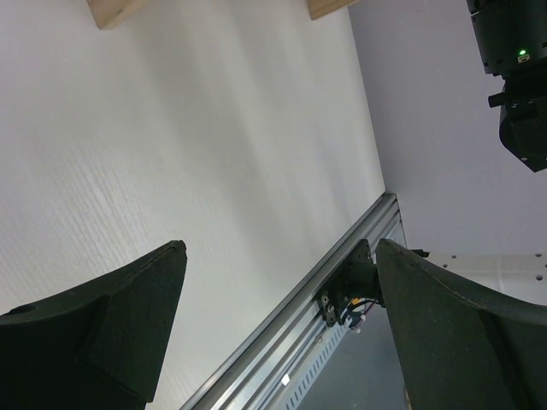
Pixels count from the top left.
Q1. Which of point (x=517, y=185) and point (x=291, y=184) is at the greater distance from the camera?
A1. point (x=517, y=185)

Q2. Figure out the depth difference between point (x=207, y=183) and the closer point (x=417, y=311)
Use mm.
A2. roughly 282 mm

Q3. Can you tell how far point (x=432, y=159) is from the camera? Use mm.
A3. roughly 750 mm

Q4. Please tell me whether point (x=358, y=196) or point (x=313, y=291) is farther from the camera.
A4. point (x=358, y=196)

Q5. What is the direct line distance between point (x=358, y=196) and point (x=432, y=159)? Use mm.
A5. roughly 216 mm

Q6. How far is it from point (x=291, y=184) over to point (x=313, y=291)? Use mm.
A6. roughly 178 mm

